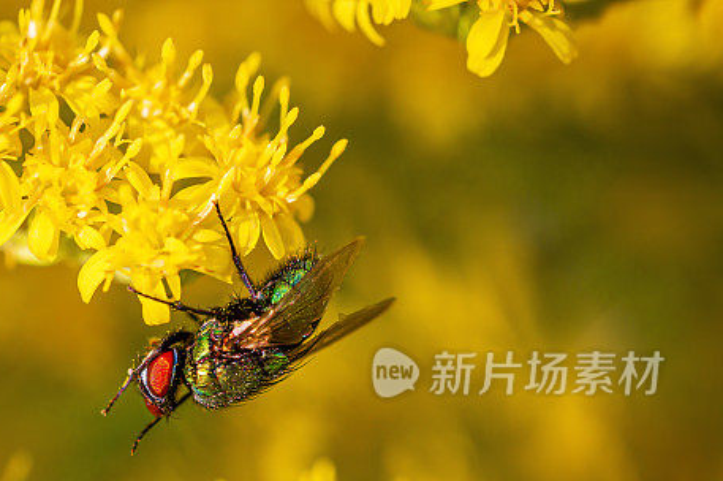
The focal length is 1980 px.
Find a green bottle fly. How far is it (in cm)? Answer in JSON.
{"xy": [246, 336], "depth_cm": 8.1}
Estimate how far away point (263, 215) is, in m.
0.079
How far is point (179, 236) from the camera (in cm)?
7.7
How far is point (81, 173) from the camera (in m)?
0.076
